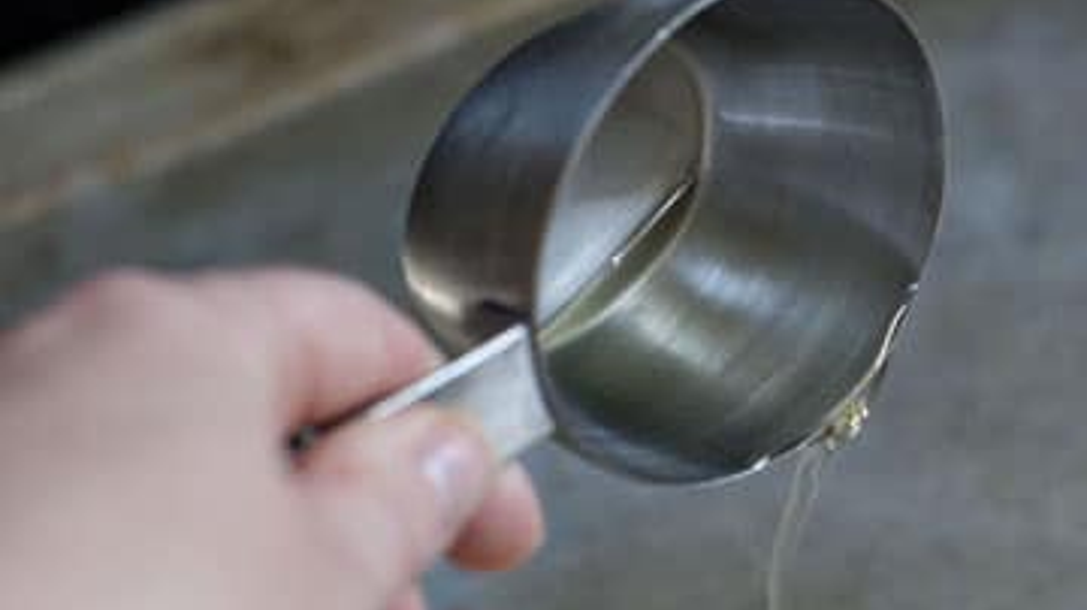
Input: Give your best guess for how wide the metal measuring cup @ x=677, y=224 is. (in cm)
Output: 6.9 cm
